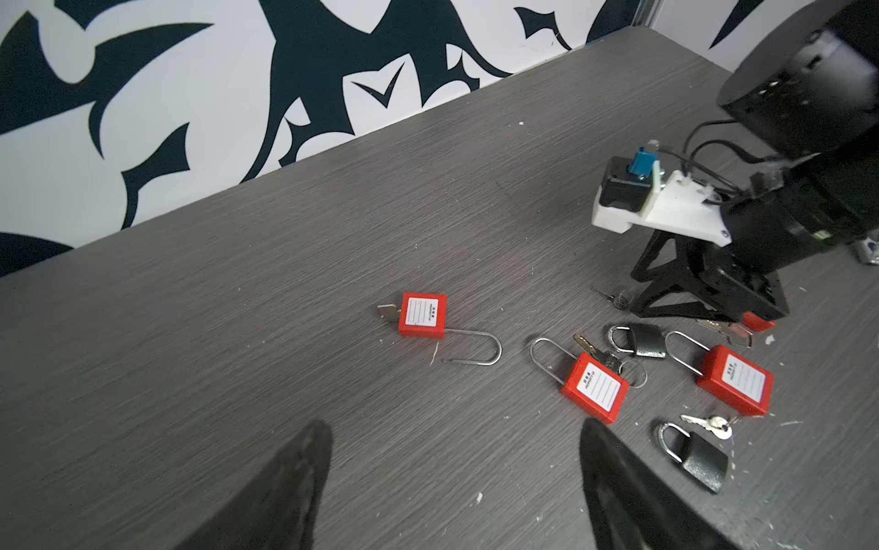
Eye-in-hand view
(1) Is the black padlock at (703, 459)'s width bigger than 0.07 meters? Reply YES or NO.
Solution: NO.
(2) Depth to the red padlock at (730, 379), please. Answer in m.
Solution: 0.274 meters or so.
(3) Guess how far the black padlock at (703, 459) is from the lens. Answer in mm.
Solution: Roughly 251 millimeters.
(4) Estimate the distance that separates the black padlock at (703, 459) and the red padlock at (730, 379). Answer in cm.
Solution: Around 7.2 centimeters.
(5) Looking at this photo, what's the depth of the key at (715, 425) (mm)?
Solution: 272 millimeters, roughly.
